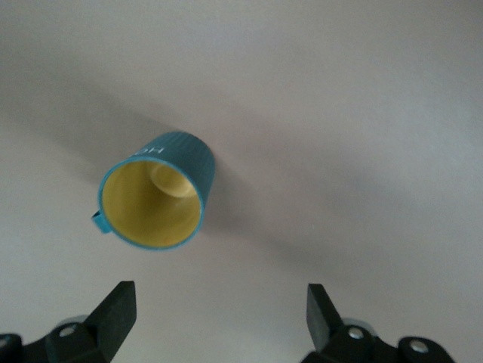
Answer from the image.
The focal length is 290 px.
The cup lies roughly 16 centimetres from the fingertips.
